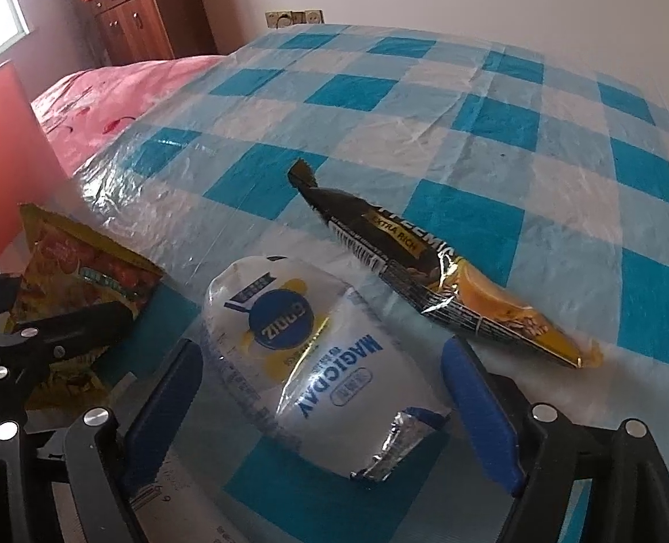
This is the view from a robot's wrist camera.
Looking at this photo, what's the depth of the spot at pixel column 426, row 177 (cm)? roughly 17.9 centimetres
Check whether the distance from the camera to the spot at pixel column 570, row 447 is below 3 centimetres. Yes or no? no
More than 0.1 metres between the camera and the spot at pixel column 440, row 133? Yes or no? yes
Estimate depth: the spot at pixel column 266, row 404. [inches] roughly 4.3 inches
